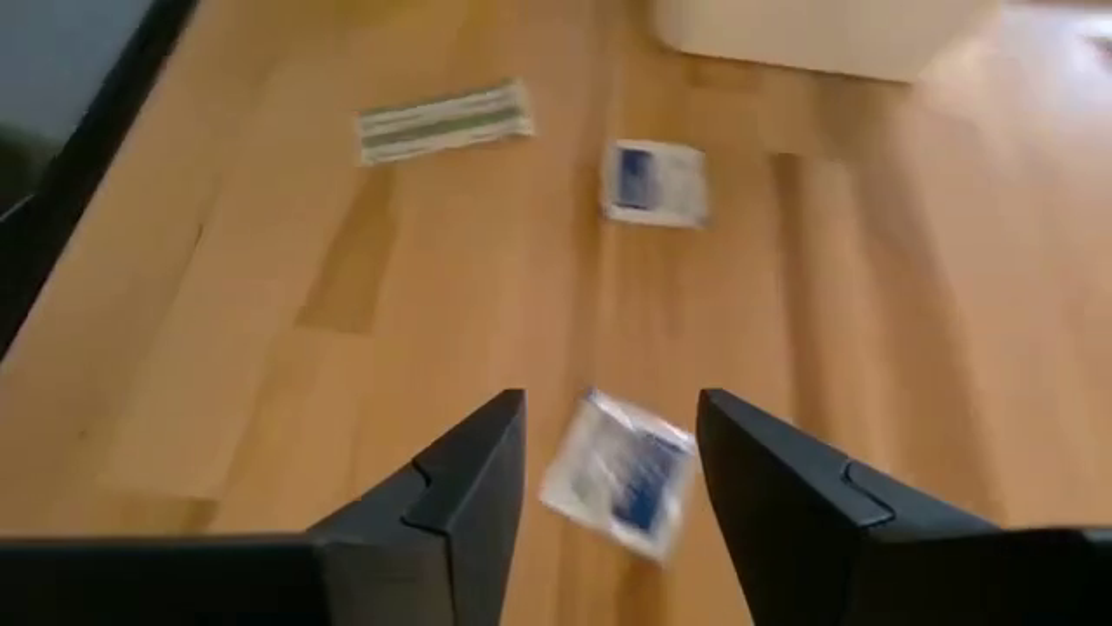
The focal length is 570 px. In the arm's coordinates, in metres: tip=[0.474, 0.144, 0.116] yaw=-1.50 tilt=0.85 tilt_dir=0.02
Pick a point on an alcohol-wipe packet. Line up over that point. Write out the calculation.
Alcohol-wipe packet: pixel (619, 475)
Spot straight below the gripper: (573, 510)
Offset right in the picture ≈ 0.018 m
Offset up in the picture ≈ 0.013 m
Picture right, in the arm's axes = (cos(yaw), sin(yaw)) = (cos(-1.50), sin(-1.50)) = (0.071, -0.997)
Picture up, in the arm's axes = (-sin(yaw), cos(yaw)) = (0.997, 0.071)
Move = offset right * picture right + offset up * picture up = 0.018 * (0.071, -0.997) + 0.013 * (0.997, 0.071) = (0.014, -0.017) m
New position = tip + move = (0.474, 0.144) + (0.014, -0.017) = (0.488, 0.127) m
Length of the move = sqrt(0.014^2 + (-0.017)^2) = 0.022 m
Lined up before moving (within 0.02 m)? 0.022 >= 0.02, so no
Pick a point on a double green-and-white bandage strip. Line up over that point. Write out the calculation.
Double green-and-white bandage strip: pixel (480, 115)
Spot straight below the gripper: (573, 510)
Offset right in the picture ≈ -0.049 m
Offset up in the picture ≈ 0.191 m
Picture right, in the arm's axes = (cos(yaw), sin(yaw)) = (cos(-1.50), sin(-1.50)) = (0.071, -0.997)
Picture up, in the arm's axes = (-sin(yaw), cos(yaw)) = (0.997, 0.071)
Move = offset right * picture right + offset up * picture up = -0.049 * (0.071, -0.997) + 0.191 * (0.997, 0.071) = (0.187, 0.062) m
New position = tip + move = (0.474, 0.144) + (0.187, 0.062) = (0.661, 0.206) m
Length of the move = sqrt(0.187^2 + 0.062^2) = 0.197 m
Lined up before moving (within 0.02 m)? 0.197 >= 0.02, so no
